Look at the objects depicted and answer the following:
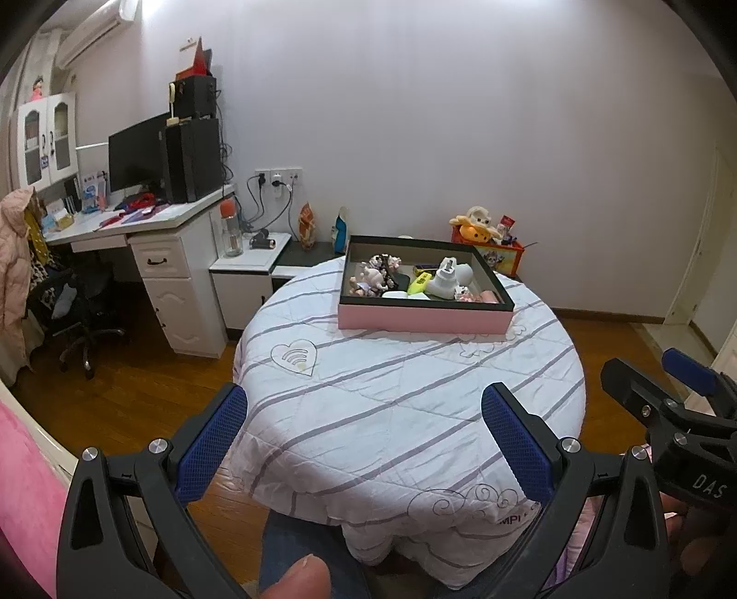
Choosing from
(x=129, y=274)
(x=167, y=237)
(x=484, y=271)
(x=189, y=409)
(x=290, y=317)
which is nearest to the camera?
(x=290, y=317)

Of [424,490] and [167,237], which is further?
[167,237]

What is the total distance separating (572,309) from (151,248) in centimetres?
252.8

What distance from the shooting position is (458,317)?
42.2cm

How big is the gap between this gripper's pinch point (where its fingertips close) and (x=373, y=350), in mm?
273

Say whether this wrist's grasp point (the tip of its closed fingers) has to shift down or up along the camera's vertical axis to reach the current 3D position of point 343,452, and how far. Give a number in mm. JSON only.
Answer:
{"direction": "down", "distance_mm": 123}

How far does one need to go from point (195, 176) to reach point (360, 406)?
46.35 inches

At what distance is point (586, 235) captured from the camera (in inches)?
52.74

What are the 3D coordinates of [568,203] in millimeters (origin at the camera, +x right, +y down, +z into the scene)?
(1203, -574, 1248)

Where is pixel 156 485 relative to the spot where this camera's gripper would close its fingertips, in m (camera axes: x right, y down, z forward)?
(-0.052, 0.012, -0.084)

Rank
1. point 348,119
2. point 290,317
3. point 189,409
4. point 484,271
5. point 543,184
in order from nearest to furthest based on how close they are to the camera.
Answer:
point 290,317 < point 484,271 < point 189,409 < point 348,119 < point 543,184

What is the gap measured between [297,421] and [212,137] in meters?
1.326

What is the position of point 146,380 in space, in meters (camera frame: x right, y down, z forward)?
(-1.106, 0.398, 1.113)

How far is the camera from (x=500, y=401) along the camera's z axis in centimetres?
9.2

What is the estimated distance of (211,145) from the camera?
1.041m

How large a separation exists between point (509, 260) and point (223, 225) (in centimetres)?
134.1

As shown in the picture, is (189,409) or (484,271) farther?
(189,409)

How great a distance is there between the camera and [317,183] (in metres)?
1.308

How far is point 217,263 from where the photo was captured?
118.2 cm

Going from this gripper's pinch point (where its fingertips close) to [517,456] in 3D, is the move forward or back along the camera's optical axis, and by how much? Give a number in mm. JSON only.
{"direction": "back", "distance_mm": 56}

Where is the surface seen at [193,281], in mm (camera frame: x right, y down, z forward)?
(-695, -88, 1031)

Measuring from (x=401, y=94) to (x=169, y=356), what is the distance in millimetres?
1758

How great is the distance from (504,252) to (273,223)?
1.178 m

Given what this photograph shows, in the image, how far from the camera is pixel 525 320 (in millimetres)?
468

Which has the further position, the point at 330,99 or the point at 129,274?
the point at 129,274

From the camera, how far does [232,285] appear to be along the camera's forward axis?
1197 mm

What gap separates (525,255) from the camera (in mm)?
1463
